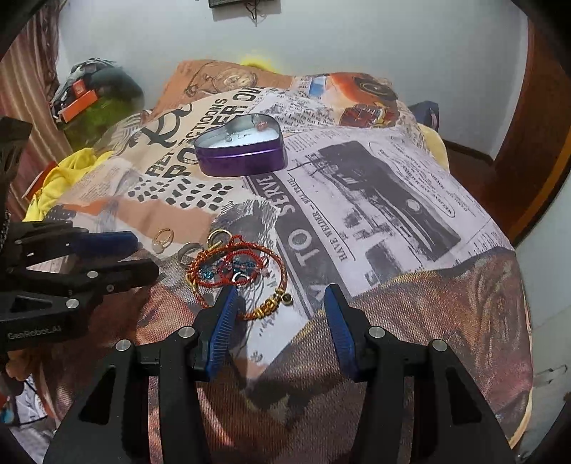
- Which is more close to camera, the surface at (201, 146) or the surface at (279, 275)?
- the surface at (279, 275)
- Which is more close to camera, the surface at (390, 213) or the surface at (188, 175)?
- the surface at (390, 213)
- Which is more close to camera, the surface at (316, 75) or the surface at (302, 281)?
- the surface at (302, 281)
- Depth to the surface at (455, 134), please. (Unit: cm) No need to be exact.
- about 120 cm
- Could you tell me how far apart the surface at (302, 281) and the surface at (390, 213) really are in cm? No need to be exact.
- about 9 cm
